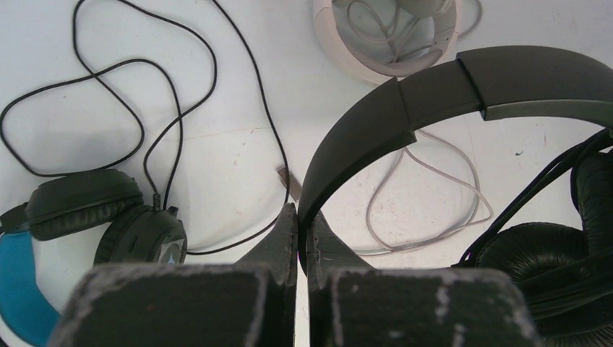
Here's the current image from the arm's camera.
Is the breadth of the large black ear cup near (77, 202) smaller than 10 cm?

Yes

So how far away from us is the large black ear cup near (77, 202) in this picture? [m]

0.285 m

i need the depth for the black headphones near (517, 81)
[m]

0.075 m

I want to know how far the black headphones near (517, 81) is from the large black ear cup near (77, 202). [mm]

341 mm

